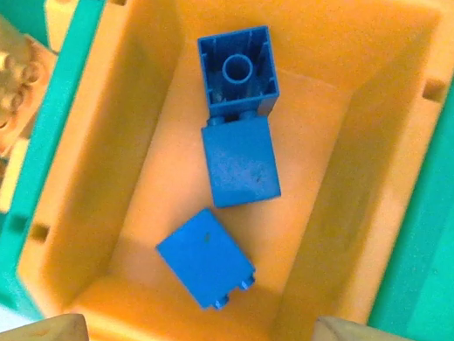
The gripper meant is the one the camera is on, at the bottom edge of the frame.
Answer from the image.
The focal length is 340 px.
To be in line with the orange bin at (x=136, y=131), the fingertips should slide 31 mm left.
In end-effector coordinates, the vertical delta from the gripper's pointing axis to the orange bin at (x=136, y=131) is 31 mm up.
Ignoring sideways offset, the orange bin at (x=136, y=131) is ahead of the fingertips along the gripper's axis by 97 mm.
